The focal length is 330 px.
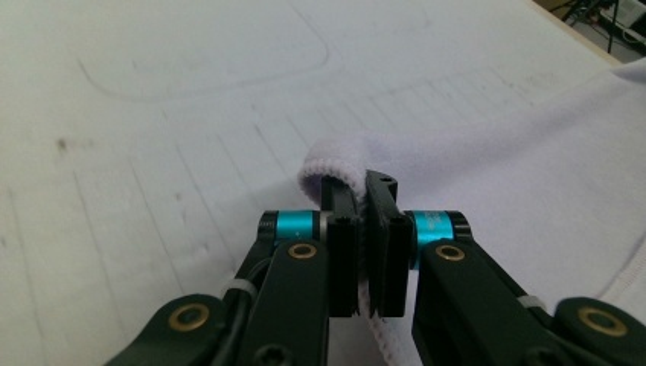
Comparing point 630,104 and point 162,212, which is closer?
point 162,212

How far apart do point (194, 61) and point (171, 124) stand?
0.165ft

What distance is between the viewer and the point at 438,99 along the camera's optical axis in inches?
8.97

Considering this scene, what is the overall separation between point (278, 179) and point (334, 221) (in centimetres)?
7.7

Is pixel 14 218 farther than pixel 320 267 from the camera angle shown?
Yes

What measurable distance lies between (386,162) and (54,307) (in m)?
0.143

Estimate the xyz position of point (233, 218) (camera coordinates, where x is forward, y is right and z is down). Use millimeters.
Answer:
(137, -37, 15)

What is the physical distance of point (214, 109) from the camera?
0.168 meters

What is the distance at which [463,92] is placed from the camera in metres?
0.243

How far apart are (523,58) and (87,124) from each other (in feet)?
1.138

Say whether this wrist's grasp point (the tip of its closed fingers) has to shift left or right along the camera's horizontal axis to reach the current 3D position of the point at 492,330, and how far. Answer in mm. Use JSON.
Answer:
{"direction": "right", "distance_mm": 17}

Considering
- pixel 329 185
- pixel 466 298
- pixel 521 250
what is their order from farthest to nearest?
pixel 521 250 → pixel 329 185 → pixel 466 298

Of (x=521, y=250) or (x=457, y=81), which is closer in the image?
(x=521, y=250)

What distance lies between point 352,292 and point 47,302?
97mm

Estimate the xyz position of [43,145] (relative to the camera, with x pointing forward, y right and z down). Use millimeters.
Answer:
(133, -113, -15)

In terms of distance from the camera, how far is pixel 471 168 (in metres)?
0.194

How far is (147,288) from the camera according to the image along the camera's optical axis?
113 mm

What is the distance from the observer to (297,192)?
15.3 cm

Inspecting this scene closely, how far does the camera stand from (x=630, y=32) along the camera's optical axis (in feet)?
7.806

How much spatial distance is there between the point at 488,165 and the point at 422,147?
50 mm

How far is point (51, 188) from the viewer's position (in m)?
0.124

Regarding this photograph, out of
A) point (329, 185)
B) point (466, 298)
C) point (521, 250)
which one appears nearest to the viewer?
point (466, 298)

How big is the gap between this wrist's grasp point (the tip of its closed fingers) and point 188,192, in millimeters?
70

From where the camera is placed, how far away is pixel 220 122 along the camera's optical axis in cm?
16.5

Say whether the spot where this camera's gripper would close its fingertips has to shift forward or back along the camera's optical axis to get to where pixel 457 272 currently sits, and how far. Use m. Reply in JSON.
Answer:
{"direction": "back", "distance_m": 0.048}

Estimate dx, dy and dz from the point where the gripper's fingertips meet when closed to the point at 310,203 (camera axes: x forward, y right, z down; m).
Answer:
(0.036, -0.016, 0.002)

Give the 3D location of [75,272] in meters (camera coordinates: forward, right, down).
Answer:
(0.110, -0.083, 0.030)
